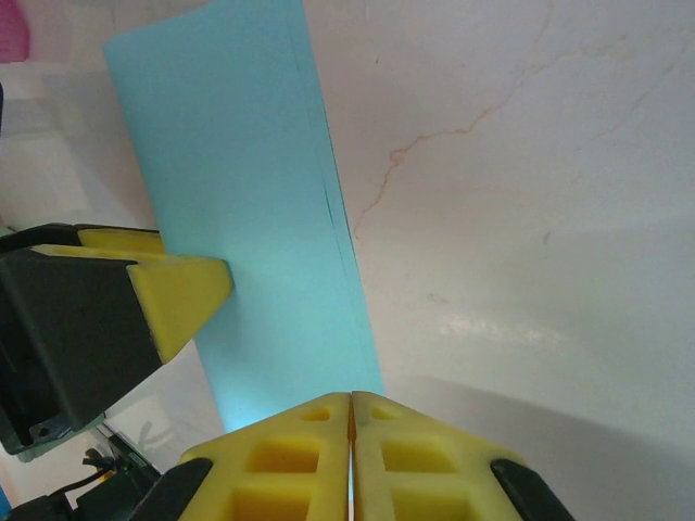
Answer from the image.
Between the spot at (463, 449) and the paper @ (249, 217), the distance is 11.9 cm.
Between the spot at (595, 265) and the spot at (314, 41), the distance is 9.1 cm.
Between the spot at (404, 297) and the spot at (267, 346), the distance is 8.1 cm.
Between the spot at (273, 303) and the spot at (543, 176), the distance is 11.4 cm.
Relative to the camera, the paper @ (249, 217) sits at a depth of 16.2 cm.
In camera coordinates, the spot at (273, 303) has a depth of 17.1 cm.
